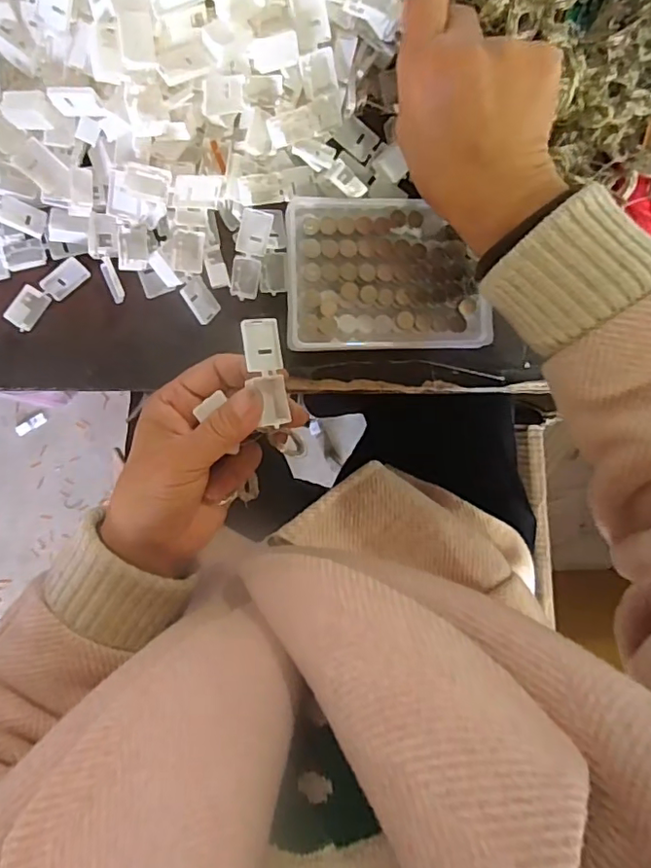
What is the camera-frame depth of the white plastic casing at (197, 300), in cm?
35.6
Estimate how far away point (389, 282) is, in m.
0.346
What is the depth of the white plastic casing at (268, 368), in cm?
29.0
